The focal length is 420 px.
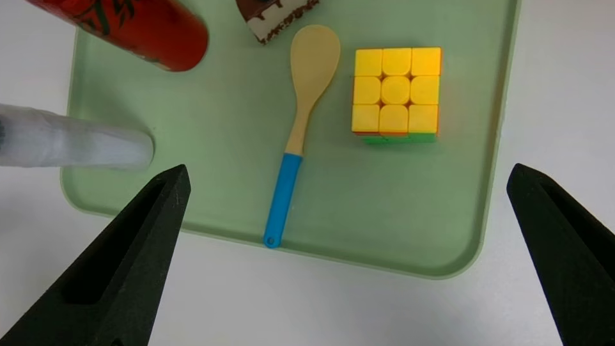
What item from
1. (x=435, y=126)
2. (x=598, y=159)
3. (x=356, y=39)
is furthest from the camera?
(x=356, y=39)

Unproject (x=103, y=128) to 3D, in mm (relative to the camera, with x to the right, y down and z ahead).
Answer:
(-159, -35, 327)

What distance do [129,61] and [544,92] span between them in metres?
0.35

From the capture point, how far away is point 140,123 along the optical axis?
15.28 inches

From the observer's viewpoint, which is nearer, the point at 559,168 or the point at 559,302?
the point at 559,302

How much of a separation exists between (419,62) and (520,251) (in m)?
0.16

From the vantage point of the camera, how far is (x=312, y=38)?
1.101 feet

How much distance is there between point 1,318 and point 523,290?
50.3cm

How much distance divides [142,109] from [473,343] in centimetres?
34.5

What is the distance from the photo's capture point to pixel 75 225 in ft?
1.33

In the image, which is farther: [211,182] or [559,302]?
[211,182]

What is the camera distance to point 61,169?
16.04 inches

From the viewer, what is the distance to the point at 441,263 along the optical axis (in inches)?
12.25

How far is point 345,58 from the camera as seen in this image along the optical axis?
13.30 inches

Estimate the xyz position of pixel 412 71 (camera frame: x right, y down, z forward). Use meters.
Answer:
(0.067, -0.065, 0.271)

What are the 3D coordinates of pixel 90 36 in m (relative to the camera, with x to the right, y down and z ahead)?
(-0.209, -0.132, 0.408)

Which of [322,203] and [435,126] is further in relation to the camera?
[322,203]

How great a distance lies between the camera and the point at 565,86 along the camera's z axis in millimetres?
297

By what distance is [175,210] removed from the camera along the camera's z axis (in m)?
0.11

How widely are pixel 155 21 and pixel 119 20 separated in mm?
29

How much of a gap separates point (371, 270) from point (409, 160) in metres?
0.09

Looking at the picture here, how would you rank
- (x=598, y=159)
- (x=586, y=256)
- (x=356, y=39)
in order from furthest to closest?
(x=356, y=39) → (x=598, y=159) → (x=586, y=256)

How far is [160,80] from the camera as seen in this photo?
15.10 inches
